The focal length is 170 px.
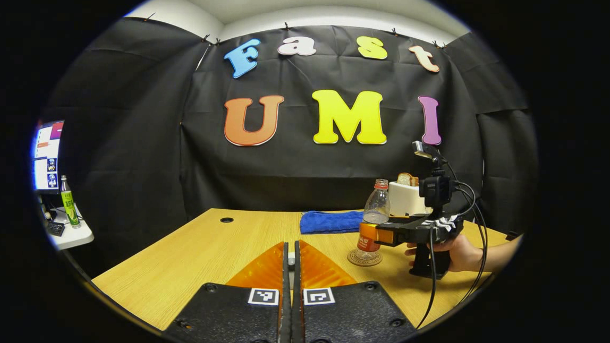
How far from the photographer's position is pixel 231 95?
0.762m

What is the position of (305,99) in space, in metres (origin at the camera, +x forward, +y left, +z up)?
(0.734, -0.008, 0.384)

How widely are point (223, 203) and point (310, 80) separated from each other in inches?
32.21

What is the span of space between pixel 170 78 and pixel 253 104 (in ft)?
1.788

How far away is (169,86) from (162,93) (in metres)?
0.070

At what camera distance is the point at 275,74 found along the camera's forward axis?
0.755 meters

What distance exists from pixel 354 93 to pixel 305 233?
71.9 cm

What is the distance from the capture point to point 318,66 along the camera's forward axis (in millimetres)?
724

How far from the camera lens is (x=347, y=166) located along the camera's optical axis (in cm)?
71.4

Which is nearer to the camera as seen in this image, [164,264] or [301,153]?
[164,264]

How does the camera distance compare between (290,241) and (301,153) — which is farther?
(301,153)

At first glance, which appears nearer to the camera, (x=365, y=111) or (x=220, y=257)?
(x=220, y=257)

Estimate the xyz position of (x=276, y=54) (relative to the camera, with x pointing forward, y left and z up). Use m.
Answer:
(0.744, 0.150, 0.766)

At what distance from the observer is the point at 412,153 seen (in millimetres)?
688

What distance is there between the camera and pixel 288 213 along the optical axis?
0.699m

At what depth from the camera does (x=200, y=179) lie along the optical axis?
760 millimetres

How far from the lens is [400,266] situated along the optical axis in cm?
29.0
